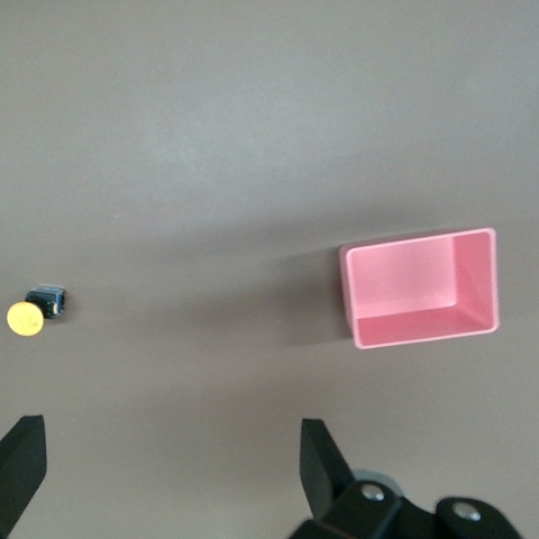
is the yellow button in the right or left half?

left

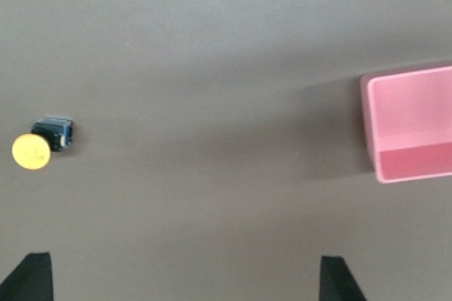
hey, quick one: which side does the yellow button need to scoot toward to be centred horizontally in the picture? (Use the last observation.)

right

